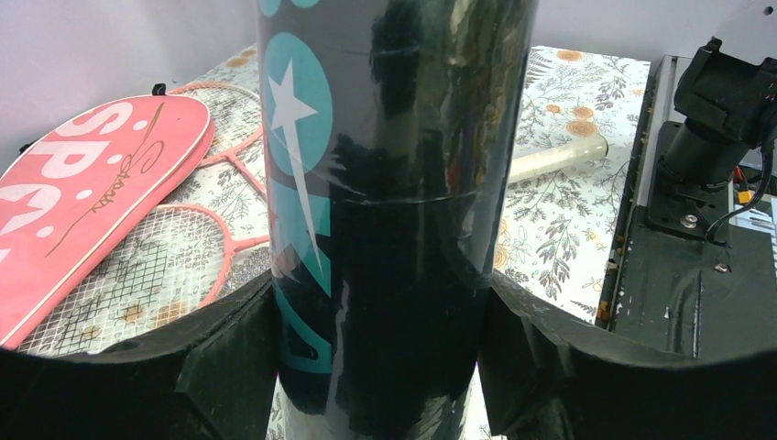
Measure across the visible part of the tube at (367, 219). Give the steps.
True span ≈ 5.7 cm
Edges: (270, 219), (498, 219)
Span in the image = 498 − 270 = 228 px
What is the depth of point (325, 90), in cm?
7.7
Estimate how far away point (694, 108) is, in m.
0.36
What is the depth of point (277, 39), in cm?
7.9
